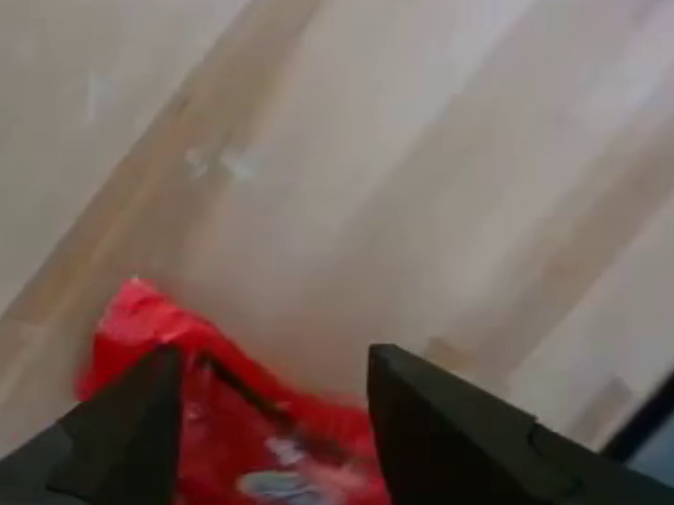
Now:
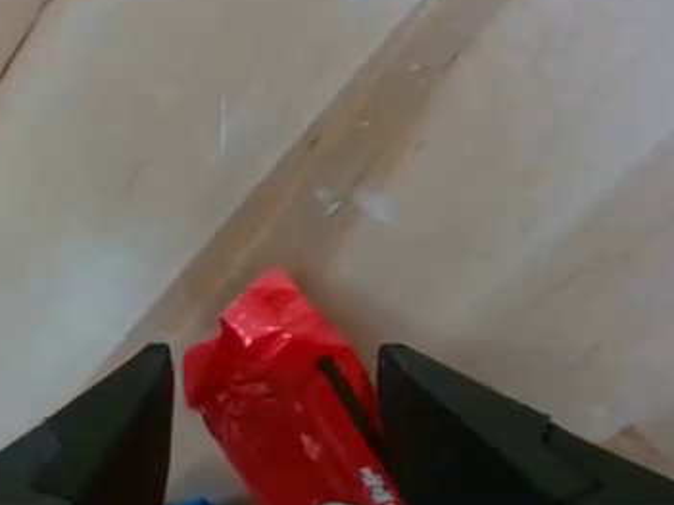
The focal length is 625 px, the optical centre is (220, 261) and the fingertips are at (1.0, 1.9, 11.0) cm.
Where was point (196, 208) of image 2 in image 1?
[63, 182]
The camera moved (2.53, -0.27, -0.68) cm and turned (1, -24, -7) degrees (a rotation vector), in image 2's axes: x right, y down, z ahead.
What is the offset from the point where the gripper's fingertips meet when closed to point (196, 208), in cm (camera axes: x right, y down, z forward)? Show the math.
Match in image 1: (63, 182)
Lens distortion: small
Without the rotation = (63, 182) rotated by (-1, 24, 7) degrees = (339, 192)
Parallax in x = 339 − 196 = 143 px
Pixels from centre = 339 − 220 = 119 px
Depth = (focal length × move right − pixels from centre × move ahead) ÷ parallax = (625 × 2.53 − 119 × (-0.68)) ÷ 143 = (1581.25 − (-80.92)) ÷ 143 = 1662.17 ÷ 143 = 11.6 cm
Right of the camera = (x − centre x) × depth ÷ focal length = (196 − 220) × 11.6 ÷ 625 = -0.4 cm
Down from the camera = (y − centre y) × depth ÷ focal length = (208 − 261) × 11.6 ÷ 625 = -1.0 cm
Offset = (right, down, depth) − fingertips = (-0.4, -1.0, 11.6) − (1.0, 1.9, 11.0) = (-1.4, -2.9, 0.6) cm
Would closing now pinch that exact spot? no
